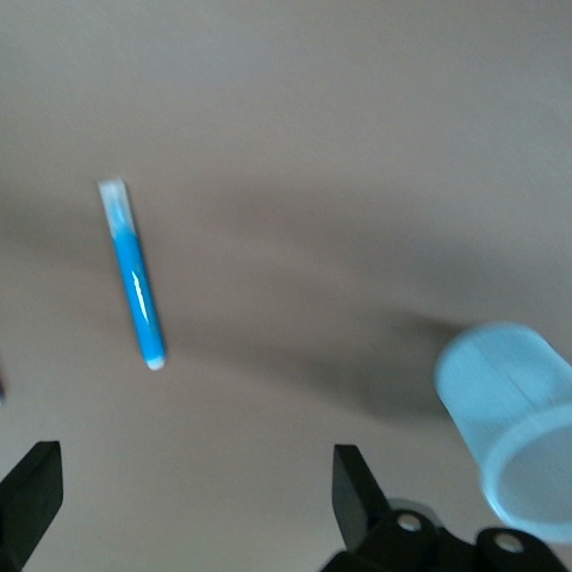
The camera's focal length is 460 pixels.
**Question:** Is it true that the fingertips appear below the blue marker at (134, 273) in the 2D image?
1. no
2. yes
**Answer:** 2

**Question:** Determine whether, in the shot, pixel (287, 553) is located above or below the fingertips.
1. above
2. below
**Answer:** 2

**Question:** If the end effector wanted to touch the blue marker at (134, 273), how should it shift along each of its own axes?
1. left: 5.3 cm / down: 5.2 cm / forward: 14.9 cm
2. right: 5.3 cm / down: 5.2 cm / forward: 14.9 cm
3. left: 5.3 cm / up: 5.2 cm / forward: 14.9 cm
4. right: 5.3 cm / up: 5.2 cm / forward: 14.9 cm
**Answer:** 3

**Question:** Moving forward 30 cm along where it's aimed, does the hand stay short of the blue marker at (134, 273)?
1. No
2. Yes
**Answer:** 1

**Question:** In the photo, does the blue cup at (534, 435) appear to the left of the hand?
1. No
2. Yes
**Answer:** 1

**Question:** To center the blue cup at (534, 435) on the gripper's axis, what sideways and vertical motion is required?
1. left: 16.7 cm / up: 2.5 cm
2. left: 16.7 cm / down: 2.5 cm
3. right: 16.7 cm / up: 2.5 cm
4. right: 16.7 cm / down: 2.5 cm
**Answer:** 4

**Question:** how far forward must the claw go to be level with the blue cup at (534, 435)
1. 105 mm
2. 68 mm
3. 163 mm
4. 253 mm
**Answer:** 2

